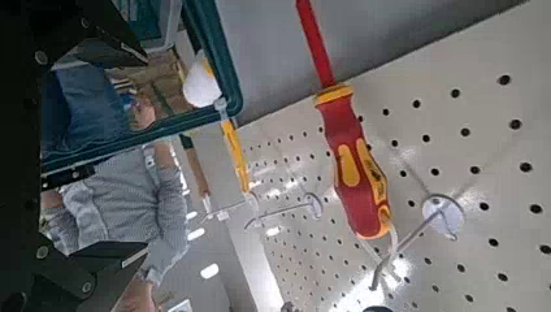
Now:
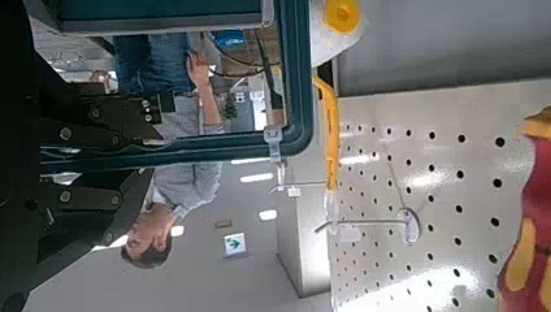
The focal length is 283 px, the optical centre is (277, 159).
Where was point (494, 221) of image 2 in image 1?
hidden
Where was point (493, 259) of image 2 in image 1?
hidden
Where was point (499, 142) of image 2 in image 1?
hidden
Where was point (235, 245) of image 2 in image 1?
out of view
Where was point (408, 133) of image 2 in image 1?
[292, 137]
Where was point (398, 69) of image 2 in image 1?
[274, 95]
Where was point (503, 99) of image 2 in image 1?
hidden
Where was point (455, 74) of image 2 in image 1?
[308, 90]
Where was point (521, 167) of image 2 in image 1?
hidden
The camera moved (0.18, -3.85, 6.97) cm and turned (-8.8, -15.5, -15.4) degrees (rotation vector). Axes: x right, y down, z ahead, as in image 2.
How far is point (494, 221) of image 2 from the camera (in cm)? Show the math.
In image 1: hidden, so can't triangulate
Depth ≈ 20.3 cm
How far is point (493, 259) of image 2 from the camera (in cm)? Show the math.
In image 1: hidden, so can't triangulate
Depth ≈ 20.8 cm
